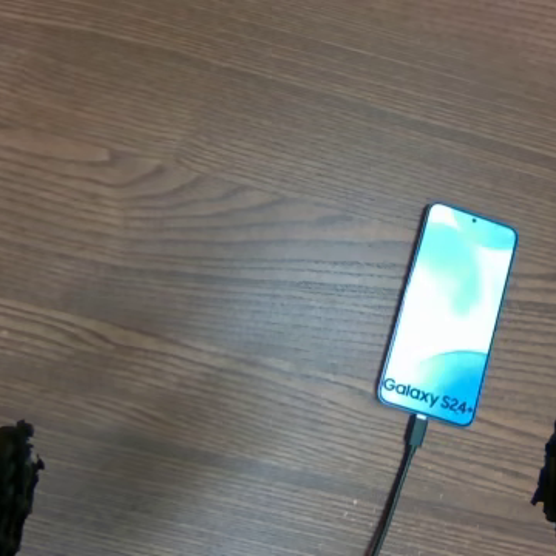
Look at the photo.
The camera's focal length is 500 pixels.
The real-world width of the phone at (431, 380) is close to 7.4 centimeters.
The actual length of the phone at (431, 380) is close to 15.4 centimeters.
